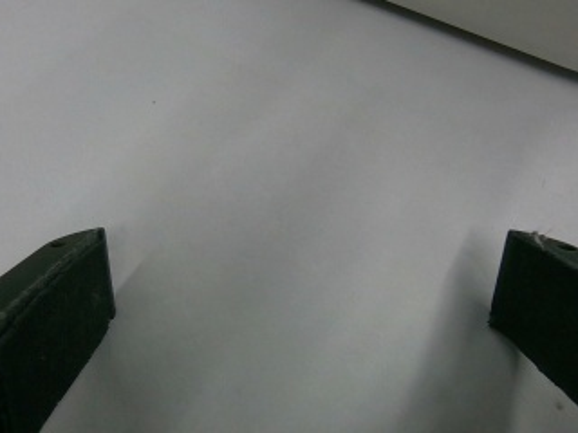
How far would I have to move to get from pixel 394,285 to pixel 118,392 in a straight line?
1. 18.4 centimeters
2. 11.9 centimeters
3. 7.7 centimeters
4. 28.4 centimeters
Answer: 3
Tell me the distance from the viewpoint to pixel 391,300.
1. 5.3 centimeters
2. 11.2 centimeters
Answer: 2
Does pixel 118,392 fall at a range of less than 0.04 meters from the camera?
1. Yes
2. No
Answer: 2
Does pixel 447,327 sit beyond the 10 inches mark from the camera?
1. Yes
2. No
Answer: 2
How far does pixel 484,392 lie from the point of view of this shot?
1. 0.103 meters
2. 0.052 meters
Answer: 1
